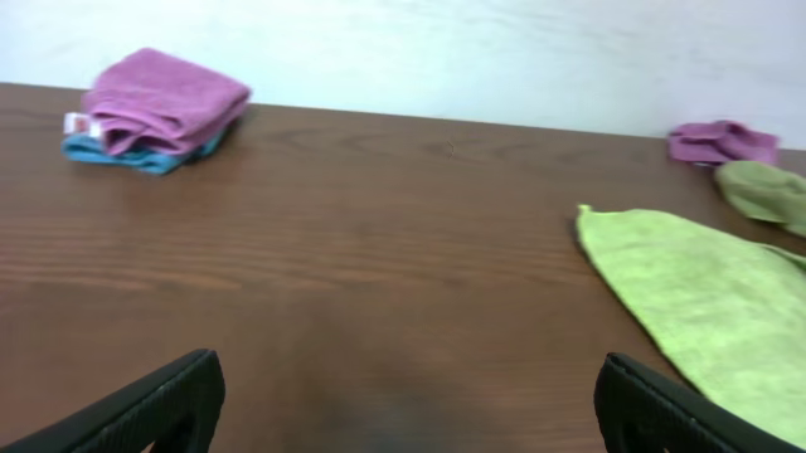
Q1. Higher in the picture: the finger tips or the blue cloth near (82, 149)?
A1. The blue cloth near (82, 149).

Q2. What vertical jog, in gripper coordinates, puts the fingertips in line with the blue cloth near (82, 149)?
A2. Down 0.033 m.

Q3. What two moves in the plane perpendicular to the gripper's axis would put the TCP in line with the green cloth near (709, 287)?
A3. Right 0.300 m, down 0.157 m.

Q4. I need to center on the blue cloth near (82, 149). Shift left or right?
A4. Left.

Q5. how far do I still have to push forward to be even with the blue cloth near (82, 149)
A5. Approx. 0.318 m.

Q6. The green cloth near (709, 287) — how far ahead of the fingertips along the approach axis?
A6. Approx. 0.263 m.

